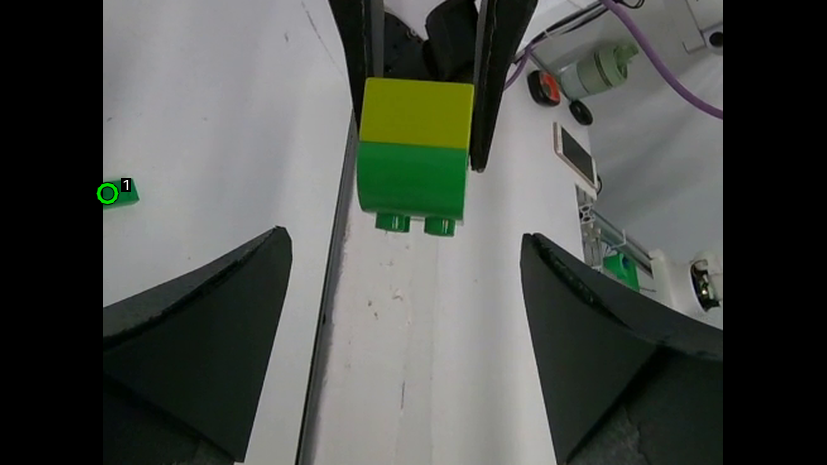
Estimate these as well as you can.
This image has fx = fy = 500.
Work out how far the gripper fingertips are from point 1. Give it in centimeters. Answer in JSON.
{"answer_cm": 25.3}
